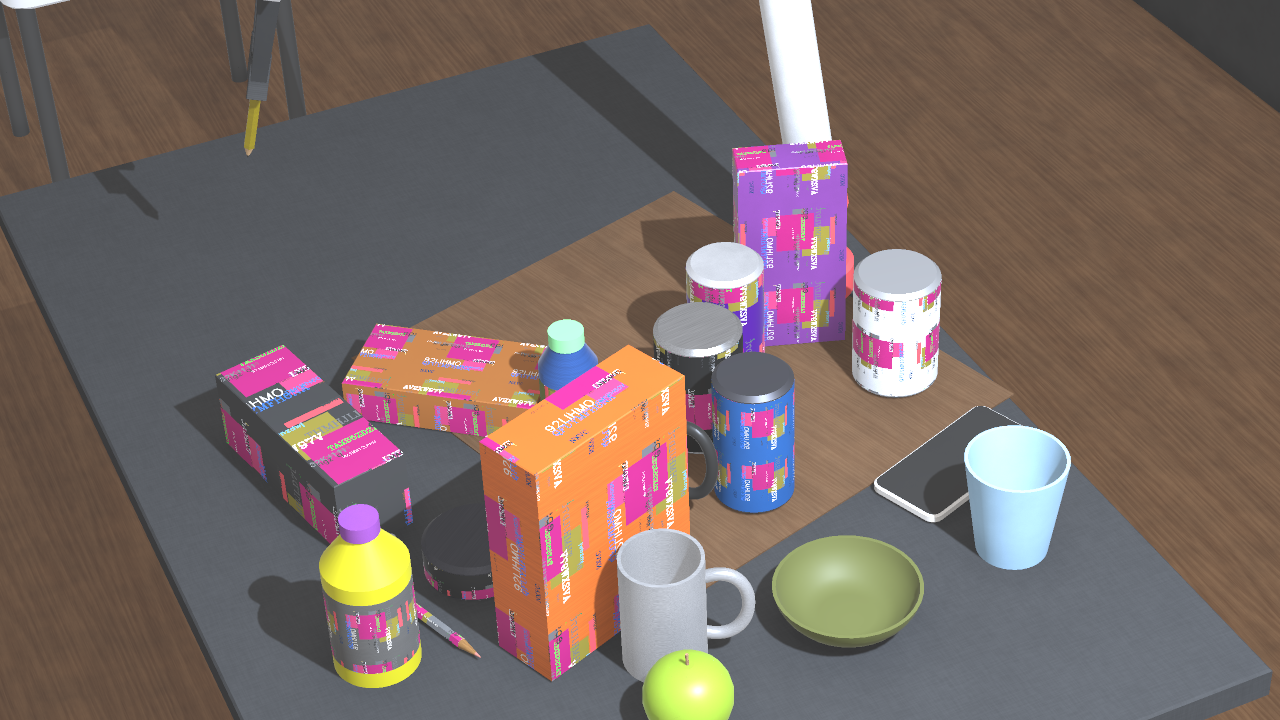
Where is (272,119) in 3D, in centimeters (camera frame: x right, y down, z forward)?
(-61.5, -40.2, 422.9)

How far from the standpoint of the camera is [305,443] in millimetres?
2039

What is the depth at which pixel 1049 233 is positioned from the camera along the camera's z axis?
3878 millimetres

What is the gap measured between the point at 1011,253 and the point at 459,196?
1571 millimetres

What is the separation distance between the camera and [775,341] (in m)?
2.237

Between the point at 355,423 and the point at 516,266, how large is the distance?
0.349 m

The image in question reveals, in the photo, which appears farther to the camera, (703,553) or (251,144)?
(251,144)

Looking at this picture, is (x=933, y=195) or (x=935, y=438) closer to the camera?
(x=935, y=438)

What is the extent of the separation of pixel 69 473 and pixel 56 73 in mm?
1111

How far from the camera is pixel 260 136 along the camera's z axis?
2.554m

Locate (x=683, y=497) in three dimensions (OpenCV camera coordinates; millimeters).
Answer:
(33, 106, 1944)

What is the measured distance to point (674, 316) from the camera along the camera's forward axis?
209.5 centimetres

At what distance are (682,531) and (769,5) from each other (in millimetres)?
460

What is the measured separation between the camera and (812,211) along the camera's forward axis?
215.6 cm

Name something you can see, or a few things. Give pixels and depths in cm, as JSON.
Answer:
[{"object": "box", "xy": [442, 380], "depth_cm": 215.5}]

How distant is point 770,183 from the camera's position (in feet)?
7.006

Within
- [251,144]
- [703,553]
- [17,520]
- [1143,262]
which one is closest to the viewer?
[703,553]

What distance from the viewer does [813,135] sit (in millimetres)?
2185
